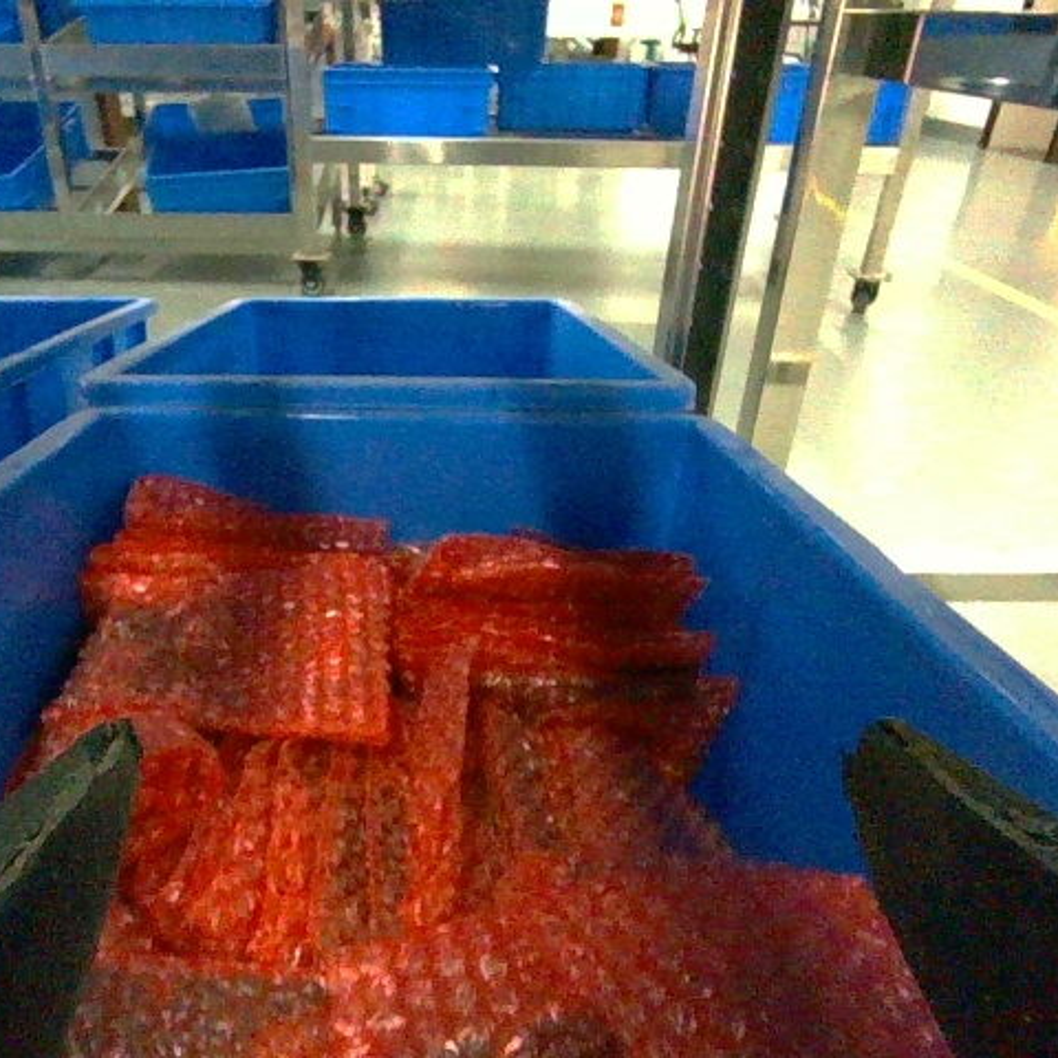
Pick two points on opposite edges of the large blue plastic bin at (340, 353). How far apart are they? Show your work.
Actual span ≈ 35.1 cm
Edge pixels: (138, 350), (651, 358)
Apparent span = √((651 − 138)² + (358 − 350)²) = 513 px
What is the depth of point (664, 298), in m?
0.787
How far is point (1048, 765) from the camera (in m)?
0.209
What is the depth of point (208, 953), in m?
0.254
